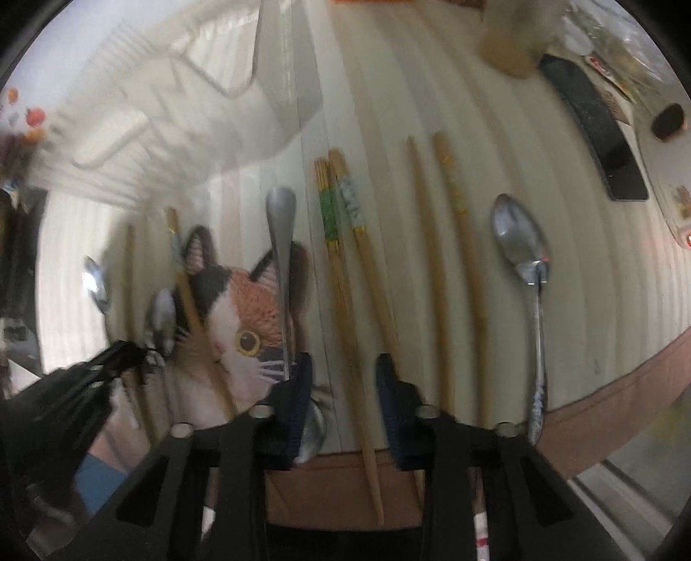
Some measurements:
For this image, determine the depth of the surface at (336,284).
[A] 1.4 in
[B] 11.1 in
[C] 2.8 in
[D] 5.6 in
[D] 5.6 in
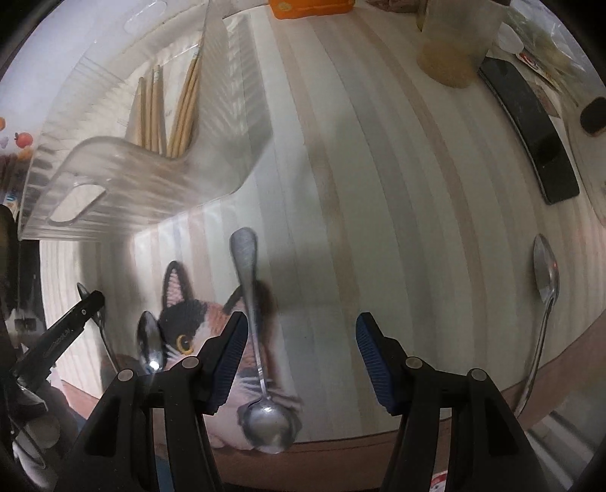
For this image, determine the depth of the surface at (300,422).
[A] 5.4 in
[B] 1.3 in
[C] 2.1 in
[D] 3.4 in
[A] 5.4 in
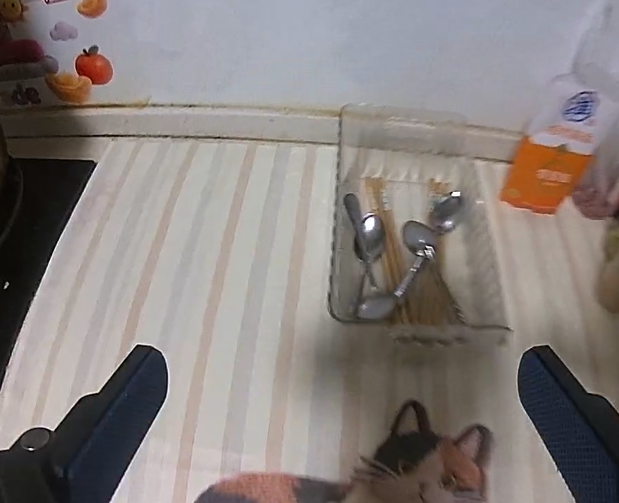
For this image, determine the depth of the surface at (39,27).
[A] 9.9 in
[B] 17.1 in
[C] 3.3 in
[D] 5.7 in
[B] 17.1 in
